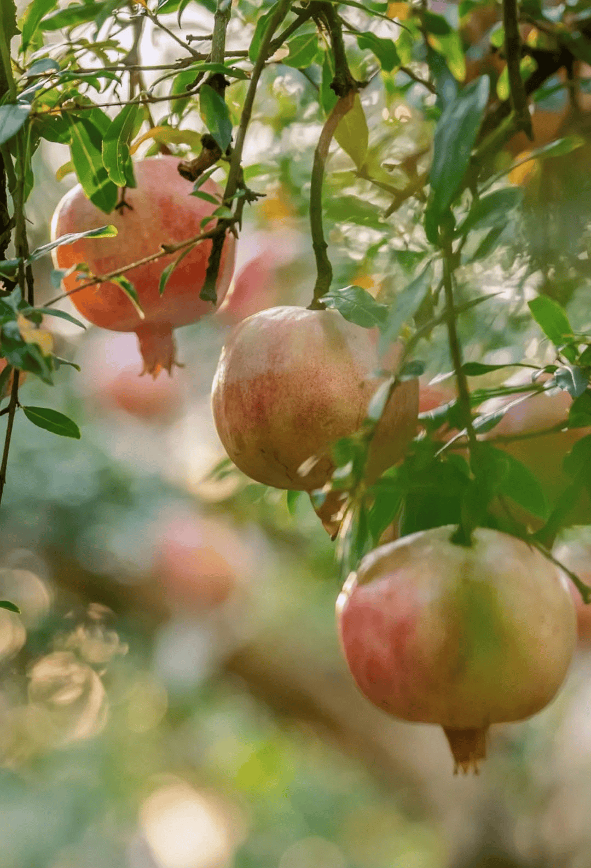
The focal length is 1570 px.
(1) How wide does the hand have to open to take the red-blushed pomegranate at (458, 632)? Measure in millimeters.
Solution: That'd be about 90 millimeters.
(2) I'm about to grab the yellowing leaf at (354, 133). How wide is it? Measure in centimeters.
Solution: Probably around 1.6 centimeters.
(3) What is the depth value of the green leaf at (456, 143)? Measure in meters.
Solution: The green leaf at (456, 143) sits about 0.534 meters away.
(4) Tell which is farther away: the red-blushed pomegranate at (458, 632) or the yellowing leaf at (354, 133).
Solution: I'd go with the yellowing leaf.
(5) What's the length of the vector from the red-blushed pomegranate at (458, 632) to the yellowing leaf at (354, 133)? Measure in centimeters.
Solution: Somewhere around 24.4 centimeters.
